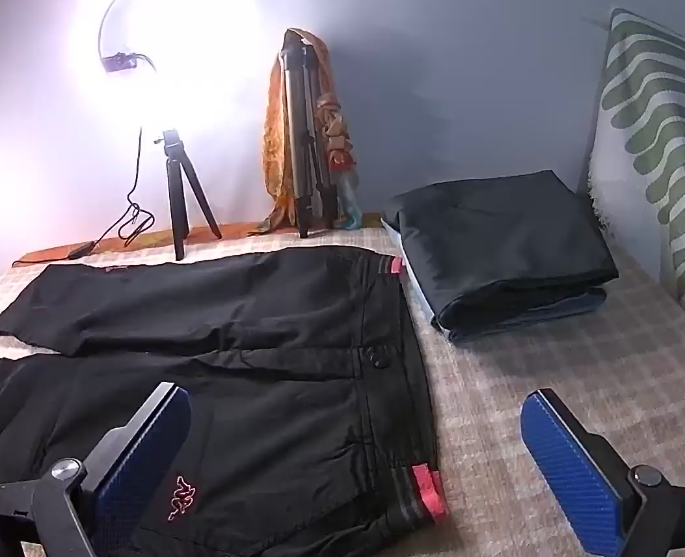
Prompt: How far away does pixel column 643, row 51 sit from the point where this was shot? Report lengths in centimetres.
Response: Approximately 46.3 centimetres.

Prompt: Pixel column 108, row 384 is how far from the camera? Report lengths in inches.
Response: The camera is 14.4 inches from pixel column 108, row 384.

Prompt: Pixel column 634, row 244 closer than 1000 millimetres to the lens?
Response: Yep.

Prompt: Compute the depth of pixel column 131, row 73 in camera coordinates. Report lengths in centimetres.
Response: Maybe 51.2 centimetres.

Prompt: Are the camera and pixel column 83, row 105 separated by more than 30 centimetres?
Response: Yep.

